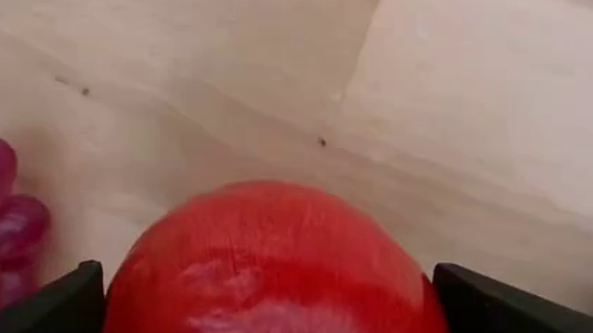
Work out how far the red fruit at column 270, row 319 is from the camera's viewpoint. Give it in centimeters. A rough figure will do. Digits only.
7
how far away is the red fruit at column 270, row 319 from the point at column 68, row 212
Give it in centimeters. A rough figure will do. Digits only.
9
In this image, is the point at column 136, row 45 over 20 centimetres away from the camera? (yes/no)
no
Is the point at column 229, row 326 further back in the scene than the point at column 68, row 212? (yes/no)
no
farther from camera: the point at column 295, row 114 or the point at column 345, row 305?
point at column 295, row 114
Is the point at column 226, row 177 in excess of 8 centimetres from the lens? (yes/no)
yes
